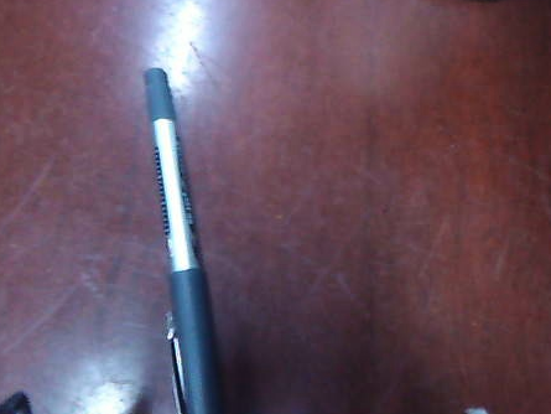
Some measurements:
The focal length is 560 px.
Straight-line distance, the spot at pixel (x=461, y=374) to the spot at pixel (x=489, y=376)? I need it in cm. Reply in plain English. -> Just about 1.0 cm.
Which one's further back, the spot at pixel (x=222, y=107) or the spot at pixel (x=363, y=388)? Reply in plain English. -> I think the spot at pixel (x=222, y=107).
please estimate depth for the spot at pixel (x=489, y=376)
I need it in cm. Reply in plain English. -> That's 19.5 cm.
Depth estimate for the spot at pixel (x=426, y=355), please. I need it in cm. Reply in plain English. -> Its depth is about 19.6 cm.
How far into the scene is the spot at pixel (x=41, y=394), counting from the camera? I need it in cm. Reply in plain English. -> I'd say 18.1 cm.
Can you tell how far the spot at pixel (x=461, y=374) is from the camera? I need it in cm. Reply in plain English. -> The camera is 19.5 cm from the spot at pixel (x=461, y=374).
